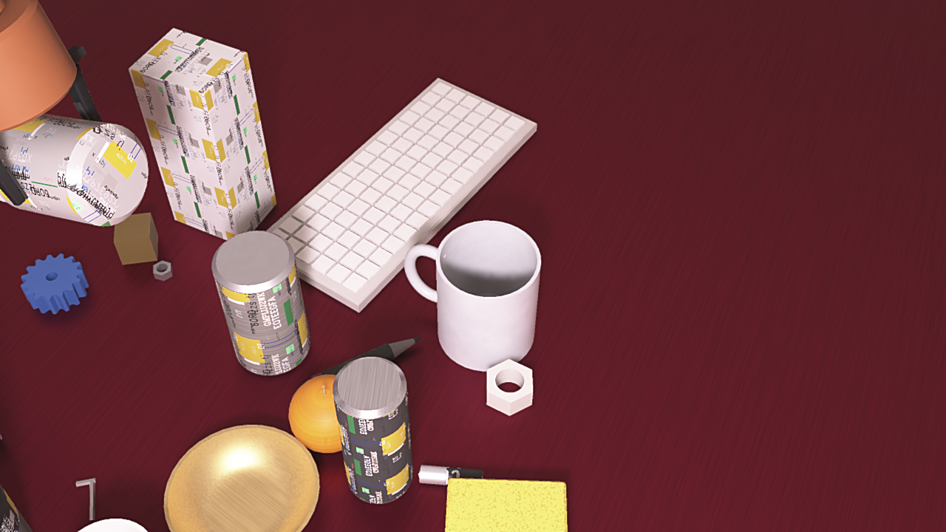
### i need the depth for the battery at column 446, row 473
82.4 cm

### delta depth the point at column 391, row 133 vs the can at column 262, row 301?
25.8 cm

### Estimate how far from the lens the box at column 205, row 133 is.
89.0 cm

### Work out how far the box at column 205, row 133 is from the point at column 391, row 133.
23.8 cm

